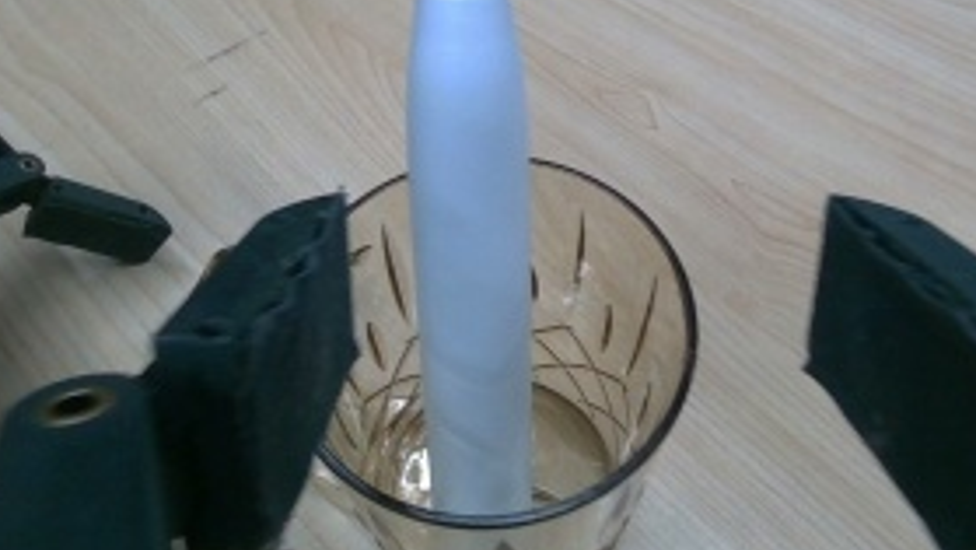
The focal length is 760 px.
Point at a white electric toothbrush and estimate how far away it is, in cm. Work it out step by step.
Pixel: (467, 82)
Edge pixels: (412, 146), (528, 143)
Apparent size = sqrt((528 - 412)**2 + (146 - 143)**2) = 116 px
Physical size ~ 2.1 cm
Depth = focal length * physical size / apparent size = 760 * 2.1 / 116 = 13.8 cm
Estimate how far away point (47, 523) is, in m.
0.052
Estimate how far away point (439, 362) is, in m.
0.159
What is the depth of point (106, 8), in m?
0.359
